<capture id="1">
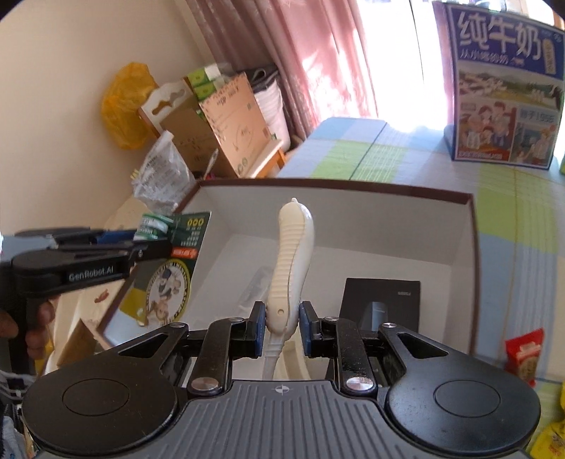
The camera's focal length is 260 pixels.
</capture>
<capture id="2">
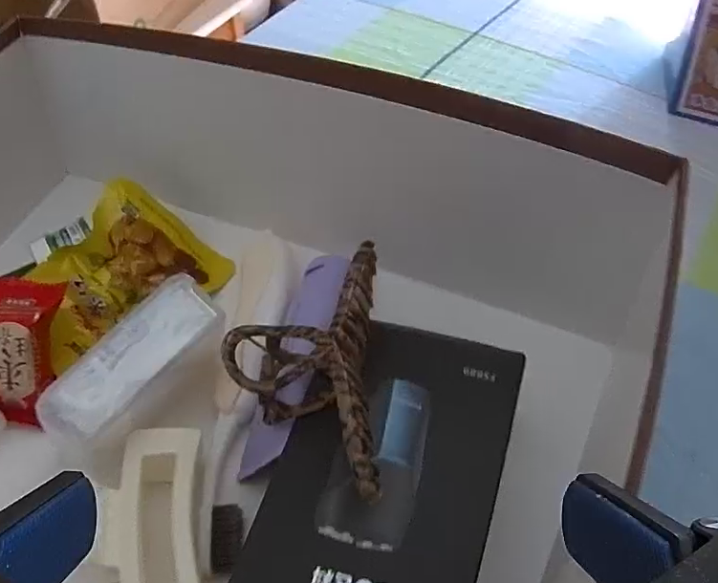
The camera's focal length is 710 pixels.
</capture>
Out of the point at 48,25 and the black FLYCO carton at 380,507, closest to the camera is the black FLYCO carton at 380,507.
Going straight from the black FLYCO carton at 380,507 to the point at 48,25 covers 11.4in.
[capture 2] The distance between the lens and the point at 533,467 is 11.4in.
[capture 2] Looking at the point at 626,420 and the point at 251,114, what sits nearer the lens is the point at 626,420.
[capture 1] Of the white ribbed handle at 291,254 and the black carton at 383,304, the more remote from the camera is the black carton.
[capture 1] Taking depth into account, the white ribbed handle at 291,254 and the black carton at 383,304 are 5.3in apart.
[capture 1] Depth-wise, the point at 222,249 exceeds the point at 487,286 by 6.8in.
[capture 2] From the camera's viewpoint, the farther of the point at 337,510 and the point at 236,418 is the point at 236,418.
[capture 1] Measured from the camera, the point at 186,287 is 7.3in away.
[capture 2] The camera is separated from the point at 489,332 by 13.2in.
